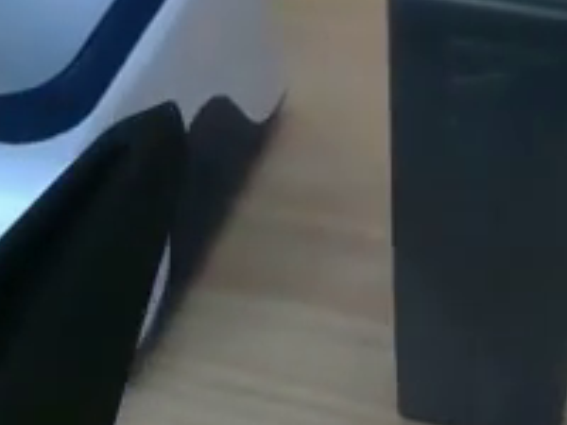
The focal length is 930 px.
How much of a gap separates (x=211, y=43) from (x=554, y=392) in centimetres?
10.9

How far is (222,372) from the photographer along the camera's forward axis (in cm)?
21.3

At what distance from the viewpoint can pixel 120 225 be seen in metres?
0.108

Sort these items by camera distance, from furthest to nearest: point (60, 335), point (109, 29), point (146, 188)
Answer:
1. point (109, 29)
2. point (146, 188)
3. point (60, 335)

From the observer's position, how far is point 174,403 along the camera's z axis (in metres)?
0.209

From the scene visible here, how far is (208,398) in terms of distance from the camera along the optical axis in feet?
0.685

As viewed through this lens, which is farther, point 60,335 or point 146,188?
point 146,188

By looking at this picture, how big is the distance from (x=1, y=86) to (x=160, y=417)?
7.5 cm

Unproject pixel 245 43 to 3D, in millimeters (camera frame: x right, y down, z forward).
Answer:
(-9, -42, 237)

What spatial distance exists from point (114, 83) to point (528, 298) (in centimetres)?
8.9

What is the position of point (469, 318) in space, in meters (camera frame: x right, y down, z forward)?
(0.033, 0.019, 0.161)

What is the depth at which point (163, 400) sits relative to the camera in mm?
210

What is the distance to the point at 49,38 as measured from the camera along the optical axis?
0.203 meters

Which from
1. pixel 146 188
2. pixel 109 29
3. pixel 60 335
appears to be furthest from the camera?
pixel 109 29

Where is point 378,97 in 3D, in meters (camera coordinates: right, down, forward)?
(0.029, -0.034, 0.278)

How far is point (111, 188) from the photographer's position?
0.357ft

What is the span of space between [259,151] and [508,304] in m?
0.122

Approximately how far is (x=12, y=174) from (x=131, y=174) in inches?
2.66

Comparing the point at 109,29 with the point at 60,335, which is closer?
the point at 60,335

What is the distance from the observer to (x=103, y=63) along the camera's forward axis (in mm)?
189

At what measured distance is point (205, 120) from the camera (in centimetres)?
22.2
